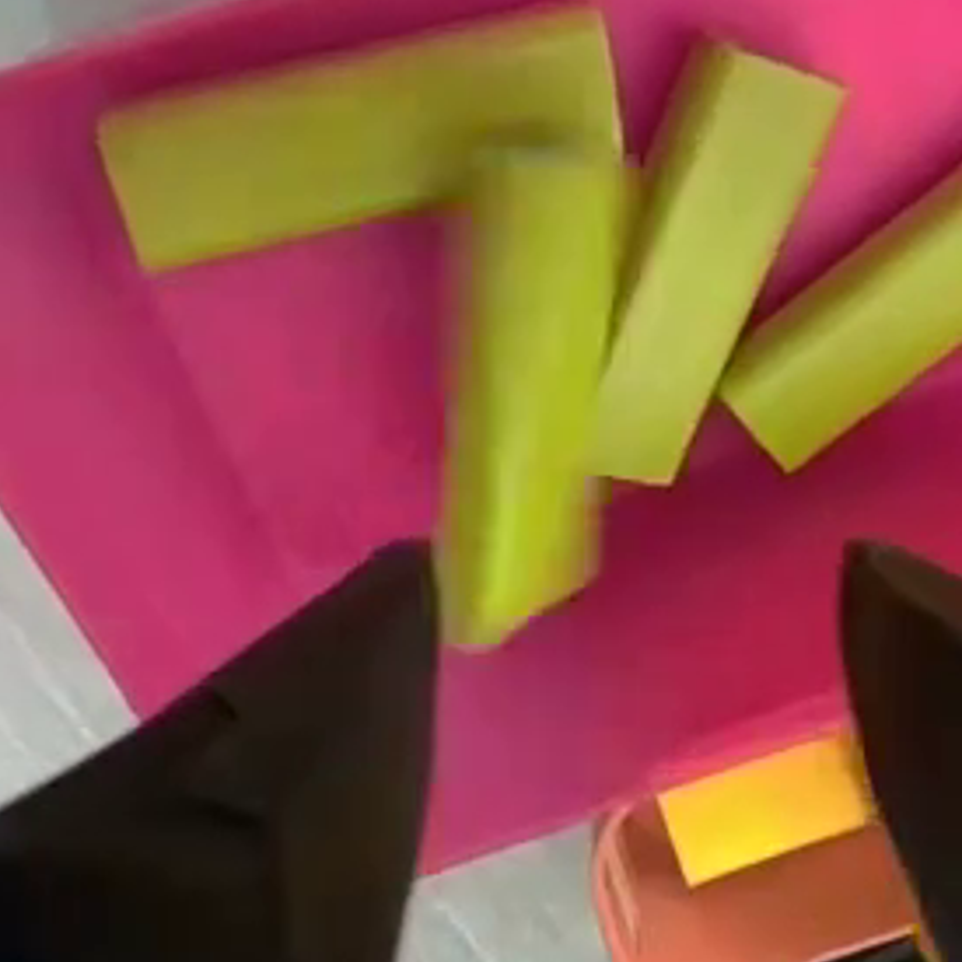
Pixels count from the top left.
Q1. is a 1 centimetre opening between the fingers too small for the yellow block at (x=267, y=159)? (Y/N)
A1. Y

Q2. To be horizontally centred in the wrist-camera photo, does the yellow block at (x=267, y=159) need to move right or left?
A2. Right

